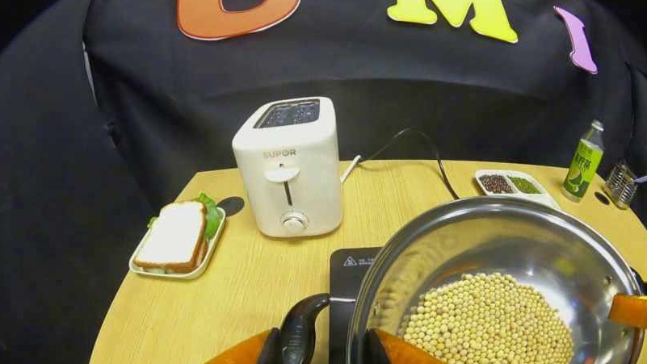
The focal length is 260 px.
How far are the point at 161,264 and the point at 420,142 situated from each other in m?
0.562

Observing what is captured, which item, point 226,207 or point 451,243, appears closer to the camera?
point 451,243

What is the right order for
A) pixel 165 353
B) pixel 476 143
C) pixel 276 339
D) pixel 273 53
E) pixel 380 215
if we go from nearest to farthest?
pixel 276 339
pixel 165 353
pixel 380 215
pixel 273 53
pixel 476 143

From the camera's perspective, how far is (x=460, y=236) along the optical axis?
18.6 cm

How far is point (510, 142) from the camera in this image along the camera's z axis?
554 mm

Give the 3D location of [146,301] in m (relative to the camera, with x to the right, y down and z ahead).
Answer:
(-0.230, 0.159, 0.238)

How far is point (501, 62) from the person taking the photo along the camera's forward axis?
0.444 meters

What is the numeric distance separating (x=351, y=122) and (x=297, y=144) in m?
0.309

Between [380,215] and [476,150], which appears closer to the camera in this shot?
[380,215]

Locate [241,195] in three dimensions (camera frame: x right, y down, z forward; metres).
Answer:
(-0.145, 0.024, 0.439)

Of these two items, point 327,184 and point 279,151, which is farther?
point 327,184

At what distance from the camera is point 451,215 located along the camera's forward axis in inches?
6.99

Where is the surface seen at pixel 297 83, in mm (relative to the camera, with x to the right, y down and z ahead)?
(-53, -231, 493)

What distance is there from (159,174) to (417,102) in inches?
25.34

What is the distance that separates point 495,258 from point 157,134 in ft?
2.232

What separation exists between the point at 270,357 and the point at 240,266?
0.216 meters

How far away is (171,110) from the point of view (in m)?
0.491

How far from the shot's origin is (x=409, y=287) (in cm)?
17.5

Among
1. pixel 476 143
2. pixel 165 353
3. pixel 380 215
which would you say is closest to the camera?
pixel 165 353

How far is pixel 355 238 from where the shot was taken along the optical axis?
13.12 inches

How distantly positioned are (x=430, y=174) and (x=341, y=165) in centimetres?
17.7

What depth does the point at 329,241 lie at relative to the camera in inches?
13.01

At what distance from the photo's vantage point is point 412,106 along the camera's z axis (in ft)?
1.702
